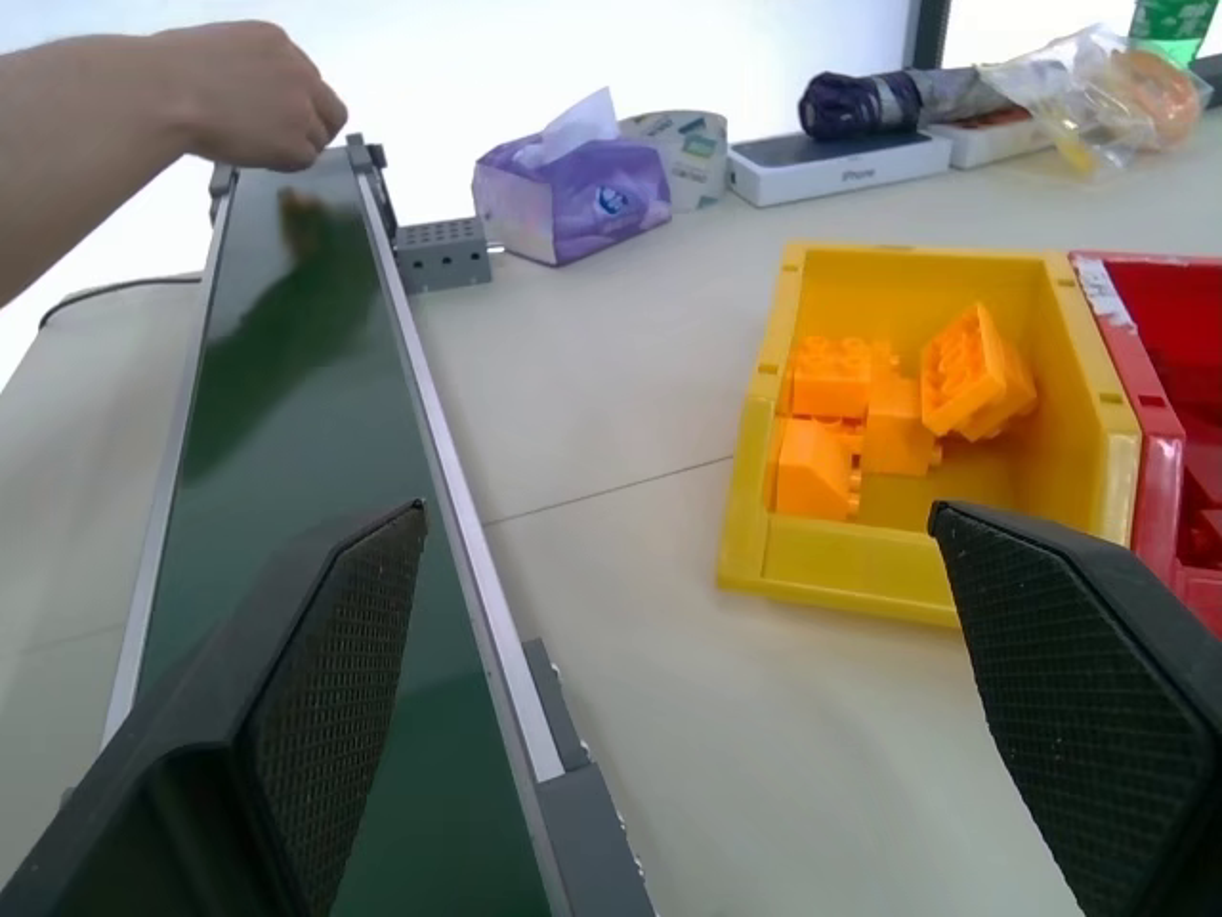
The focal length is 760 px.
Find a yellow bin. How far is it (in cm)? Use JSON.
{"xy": [1062, 467], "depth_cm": 25.5}
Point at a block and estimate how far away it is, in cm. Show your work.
Location: (898, 447)
Opposite edges: (899, 474), (907, 379)
Size in the image = √((907 − 899)² + (474 − 379)²) = 95 px
Actual size ≈ 4.1 cm
Depth = focal length × actual size ÷ size in the image = 760 × 4.1 ÷ 95 = 32.8 cm
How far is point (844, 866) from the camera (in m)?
0.198
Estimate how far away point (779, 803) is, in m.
0.214
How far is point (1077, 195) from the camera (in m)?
0.577
